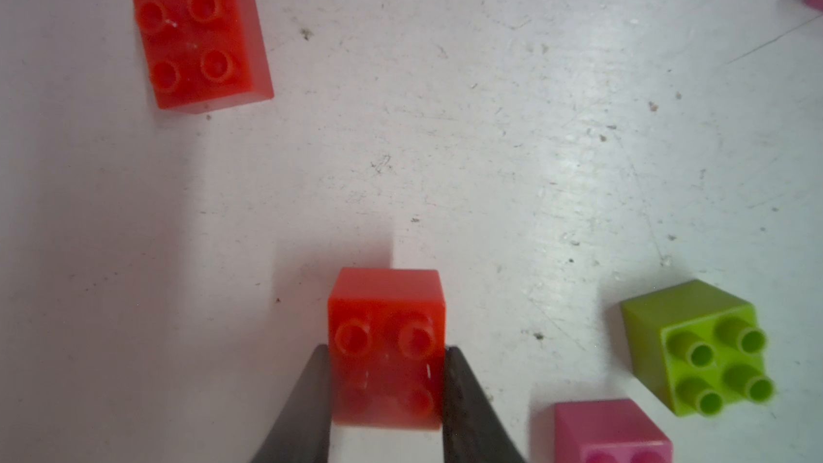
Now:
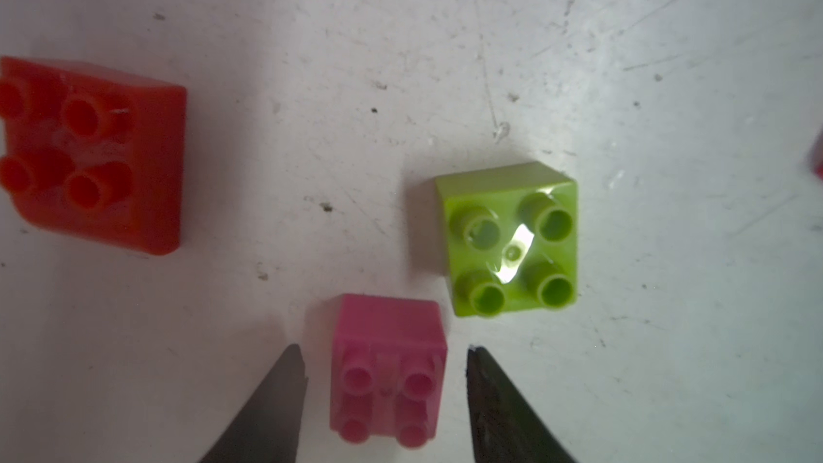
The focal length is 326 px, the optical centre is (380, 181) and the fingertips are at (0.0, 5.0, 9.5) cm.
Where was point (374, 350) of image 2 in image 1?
[617, 455]
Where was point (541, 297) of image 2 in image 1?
[749, 395]
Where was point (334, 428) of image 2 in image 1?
out of view
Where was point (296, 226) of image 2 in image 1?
[515, 354]
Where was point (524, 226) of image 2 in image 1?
[722, 342]
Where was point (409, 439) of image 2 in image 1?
out of view
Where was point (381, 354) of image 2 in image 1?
[617, 455]
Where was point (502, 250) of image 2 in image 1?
[714, 363]
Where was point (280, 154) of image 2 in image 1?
[501, 301]
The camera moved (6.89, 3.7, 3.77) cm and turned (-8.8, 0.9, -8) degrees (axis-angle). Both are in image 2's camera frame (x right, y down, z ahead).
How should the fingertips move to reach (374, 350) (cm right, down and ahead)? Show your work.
Same point in image 1: (617, 455)
Lens distortion: small
Without the rotation = (617, 455) rotated by (8.8, -0.9, 8) degrees = (552, 402)
Parallax in x = 552 − 374 = 178 px
Pixels from centre = 552 − 380 = 172 px
Depth = (focal length × move right − pixels from centre × move ahead) ÷ parallax = (326 × 6.89 − 172 × 3.77) ÷ 178 = (2246.14 − 648.44) ÷ 178 = 1597.7 ÷ 178 = 9.0 cm
Right of the camera ≈ -0.2 cm
Down from the camera ≈ 4.4 cm
Offset = (right, down, depth) − fingertips = (-0.2, 4.4, 9.0) − (0.0, 5.0, 9.5) = (-0.2, -0.6, -0.5) cm
Is that point where the fingertips would close? yes
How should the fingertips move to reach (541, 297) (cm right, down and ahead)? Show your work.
Same point in image 1: (749, 395)
Lens distortion: small
Without the rotation = (749, 395) rotated by (8.8, -0.9, 8) degrees = (679, 369)
Parallax in x = 679 − 541 = 138 px
Pixels from centre = 679 − 380 = 299 px
Depth = (focal length × move right − pixels from centre × move ahead) ÷ parallax = (326 × 6.89 − 299 × 3.77) ÷ 138 = (2246.14 − 1127.23) ÷ 138 = 1118.91 ÷ 138 = 8.1 cm
Right of the camera ≈ 4.0 cm
Down from the camera ≈ 2.7 cm
Offset = (right, down, depth) − fingertips = (4.0, 2.7, 8.1) − (0.0, 5.0, 9.5) = (4.0, -2.3, -1.4) cm
Is that point where the fingertips would close? no
